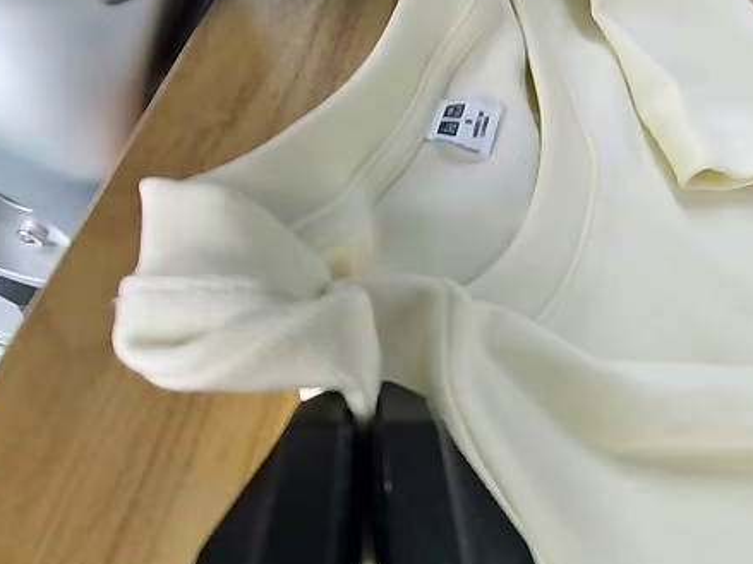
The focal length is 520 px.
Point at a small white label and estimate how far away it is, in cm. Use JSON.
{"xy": [465, 122], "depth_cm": 15.7}
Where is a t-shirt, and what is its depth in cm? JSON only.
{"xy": [613, 295], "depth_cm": 14.8}
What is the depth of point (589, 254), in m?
0.152
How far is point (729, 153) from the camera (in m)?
0.170
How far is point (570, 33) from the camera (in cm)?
18.4
